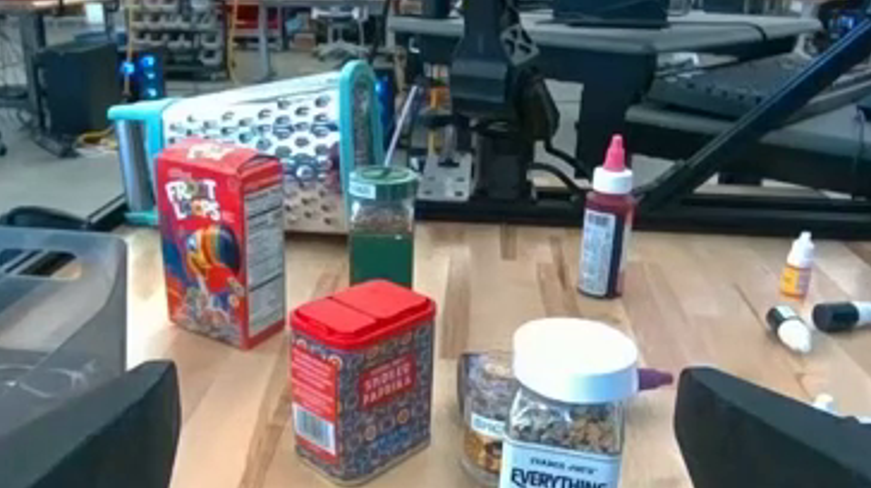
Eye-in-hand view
**Question:** Based on the image, should the gripper go right or left to steer clear of the red box located at [218, 180]?
**Answer:** right

**Question:** If we want the gripper closer to the seasoning jar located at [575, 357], do we nudge it right or left?
**Answer:** right

**Question:** When the red box located at [218, 180] is moved over to the seasoning jar, does it end up farther from the camera or closer to it?
**Answer:** closer

